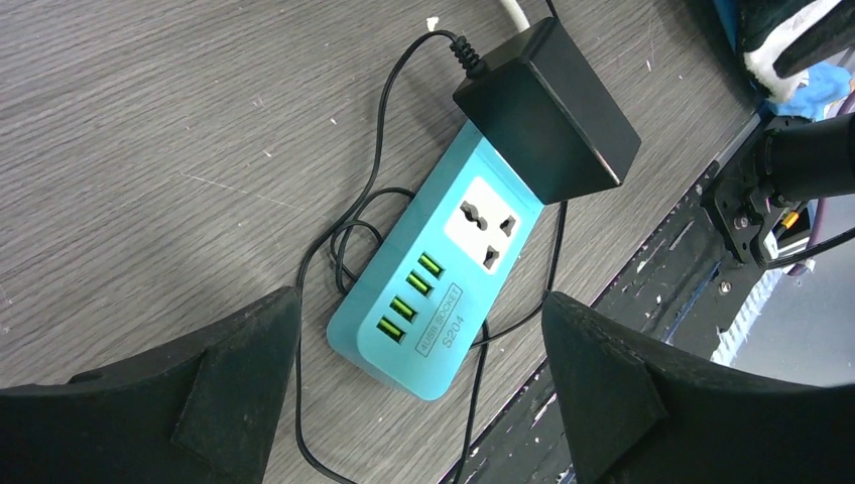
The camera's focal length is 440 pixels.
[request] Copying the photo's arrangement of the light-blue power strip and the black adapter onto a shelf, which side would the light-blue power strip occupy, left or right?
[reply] left
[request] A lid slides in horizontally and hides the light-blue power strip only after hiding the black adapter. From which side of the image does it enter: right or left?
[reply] right
